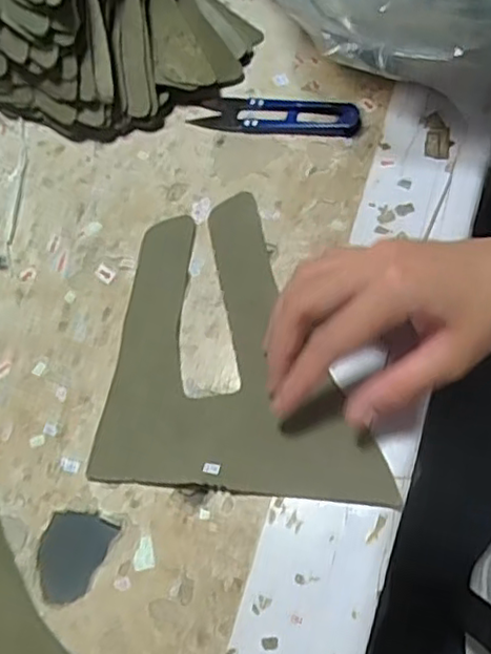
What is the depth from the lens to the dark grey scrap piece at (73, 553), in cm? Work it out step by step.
Edges: (94, 513), (46, 605)
Actual span across the view ≈ 4.9 cm
Apparent span = √((94 − 46)² + (605 − 513)²) = 104 px
Focal length ≈ 670 px
Distance = focal length × actual span ÷ apparent span = 670 × 4.9 ÷ 104 = 31.6 cm
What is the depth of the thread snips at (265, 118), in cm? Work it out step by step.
Edges: (191, 119), (362, 126)
Actual span across the view ≈ 10.2 cm
Apparent span = √((362 − 191)² + (126 − 119)²) = 171 px
Distance = focal length × actual span ÷ apparent span = 670 × 10.2 ÷ 171 = 40.0 cm
